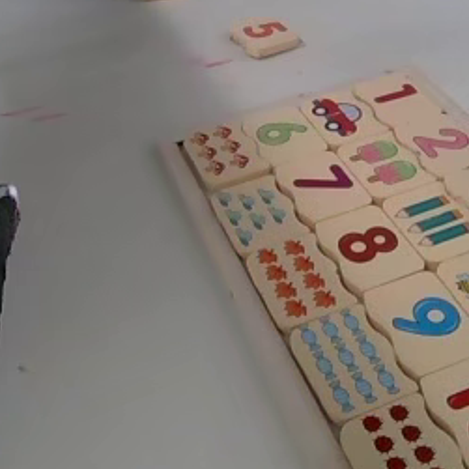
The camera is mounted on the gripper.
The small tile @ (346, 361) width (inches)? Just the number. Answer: 1
